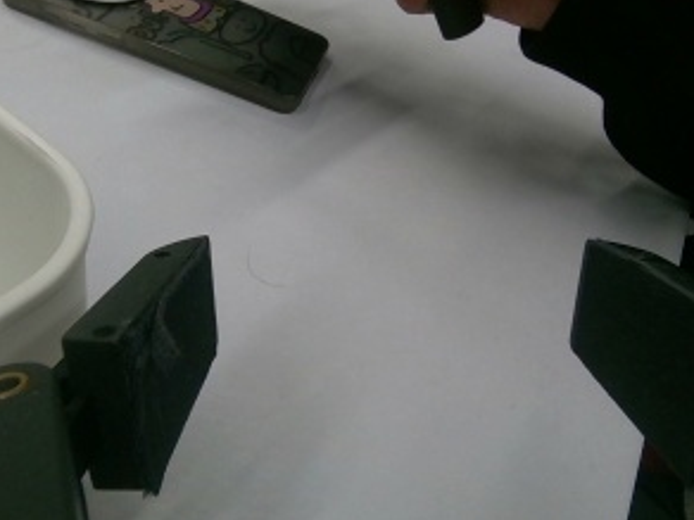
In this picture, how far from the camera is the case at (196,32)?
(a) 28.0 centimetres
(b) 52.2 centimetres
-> a
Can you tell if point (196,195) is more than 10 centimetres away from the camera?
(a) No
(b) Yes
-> b
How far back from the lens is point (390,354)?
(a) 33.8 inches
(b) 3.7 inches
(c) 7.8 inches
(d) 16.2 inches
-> c
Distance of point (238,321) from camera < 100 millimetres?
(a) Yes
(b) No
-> b
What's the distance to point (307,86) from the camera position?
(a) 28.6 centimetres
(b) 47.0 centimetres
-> a
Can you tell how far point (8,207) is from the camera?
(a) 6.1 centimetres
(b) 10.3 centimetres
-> b
